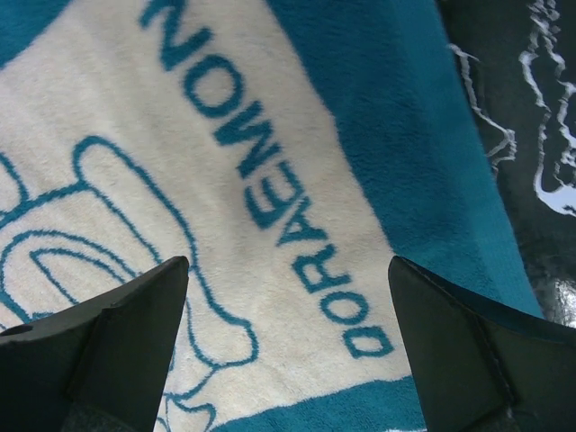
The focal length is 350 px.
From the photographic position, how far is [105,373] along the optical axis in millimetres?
84

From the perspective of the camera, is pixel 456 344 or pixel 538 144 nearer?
pixel 456 344

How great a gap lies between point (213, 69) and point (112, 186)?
82 millimetres

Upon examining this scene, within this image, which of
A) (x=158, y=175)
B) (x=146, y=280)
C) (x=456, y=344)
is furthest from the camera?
(x=158, y=175)

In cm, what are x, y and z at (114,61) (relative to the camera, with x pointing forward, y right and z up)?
(15.5, -7.9, 7.0)

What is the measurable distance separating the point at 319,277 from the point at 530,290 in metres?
0.105

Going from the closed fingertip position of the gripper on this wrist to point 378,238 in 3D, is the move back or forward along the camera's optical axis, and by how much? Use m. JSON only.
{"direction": "forward", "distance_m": 0.025}

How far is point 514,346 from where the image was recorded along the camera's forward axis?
0.218ft

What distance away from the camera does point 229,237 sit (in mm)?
185

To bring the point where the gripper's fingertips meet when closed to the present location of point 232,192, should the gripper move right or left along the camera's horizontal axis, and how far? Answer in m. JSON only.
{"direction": "left", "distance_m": 0.027}

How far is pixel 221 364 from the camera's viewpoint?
22.7cm

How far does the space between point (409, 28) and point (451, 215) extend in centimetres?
8.3

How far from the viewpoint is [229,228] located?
182 mm

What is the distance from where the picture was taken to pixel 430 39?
135 millimetres

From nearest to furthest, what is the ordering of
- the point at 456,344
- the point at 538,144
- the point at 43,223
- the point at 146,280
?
the point at 456,344
the point at 146,280
the point at 538,144
the point at 43,223

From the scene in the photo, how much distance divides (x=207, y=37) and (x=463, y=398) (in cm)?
15.4

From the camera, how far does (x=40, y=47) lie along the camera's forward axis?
0.157 meters

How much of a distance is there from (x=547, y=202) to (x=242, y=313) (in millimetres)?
165

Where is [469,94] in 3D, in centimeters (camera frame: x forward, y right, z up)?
(14.3, 7.3, 5.2)

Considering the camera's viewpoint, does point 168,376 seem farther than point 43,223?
Yes

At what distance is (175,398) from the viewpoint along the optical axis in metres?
0.244

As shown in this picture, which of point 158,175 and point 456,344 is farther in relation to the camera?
point 158,175

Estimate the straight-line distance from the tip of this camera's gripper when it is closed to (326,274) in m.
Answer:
0.043

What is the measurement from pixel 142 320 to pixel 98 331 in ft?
0.078

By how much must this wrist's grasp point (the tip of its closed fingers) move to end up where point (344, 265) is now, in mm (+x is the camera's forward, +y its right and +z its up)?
(33, 29, -4)

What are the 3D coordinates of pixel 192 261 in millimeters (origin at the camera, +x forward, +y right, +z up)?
(195, -55, -23)

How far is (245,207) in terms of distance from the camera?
0.579 feet
